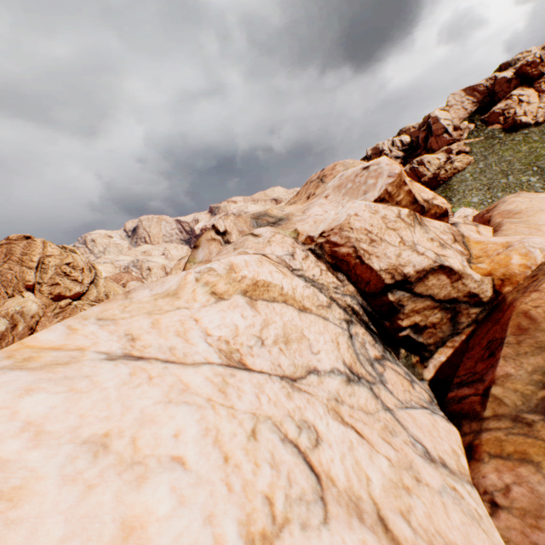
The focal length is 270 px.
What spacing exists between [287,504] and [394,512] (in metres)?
2.51

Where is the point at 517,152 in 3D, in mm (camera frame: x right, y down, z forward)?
(48347, -23627, 53812)

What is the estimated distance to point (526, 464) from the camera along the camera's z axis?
21.4 ft

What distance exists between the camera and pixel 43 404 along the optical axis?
387 cm

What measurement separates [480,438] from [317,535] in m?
6.64

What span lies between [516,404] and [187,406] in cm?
954

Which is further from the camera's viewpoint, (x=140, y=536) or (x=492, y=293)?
(x=492, y=293)

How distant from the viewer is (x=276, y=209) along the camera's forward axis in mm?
21797

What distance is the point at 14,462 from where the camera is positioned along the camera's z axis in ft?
10.0

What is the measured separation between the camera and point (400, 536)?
4.68 meters

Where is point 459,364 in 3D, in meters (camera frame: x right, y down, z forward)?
(8.38, 4.10, 12.22)

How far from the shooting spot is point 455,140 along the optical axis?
67.2 meters

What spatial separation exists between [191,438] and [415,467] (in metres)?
5.79

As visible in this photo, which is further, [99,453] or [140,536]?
[99,453]

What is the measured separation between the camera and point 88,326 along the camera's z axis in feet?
19.7

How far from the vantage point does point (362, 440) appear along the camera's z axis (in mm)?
6617

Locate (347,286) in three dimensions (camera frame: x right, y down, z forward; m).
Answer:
(3.68, 0.69, 13.30)

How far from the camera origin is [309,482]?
4703mm

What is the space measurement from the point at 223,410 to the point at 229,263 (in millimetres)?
5268

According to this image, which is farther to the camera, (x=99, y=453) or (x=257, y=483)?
(x=257, y=483)

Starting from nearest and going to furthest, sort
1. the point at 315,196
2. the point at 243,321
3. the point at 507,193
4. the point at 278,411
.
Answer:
1. the point at 278,411
2. the point at 243,321
3. the point at 315,196
4. the point at 507,193

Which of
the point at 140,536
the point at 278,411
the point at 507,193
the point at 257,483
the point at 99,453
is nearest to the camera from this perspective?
the point at 140,536

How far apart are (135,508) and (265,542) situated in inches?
67.1
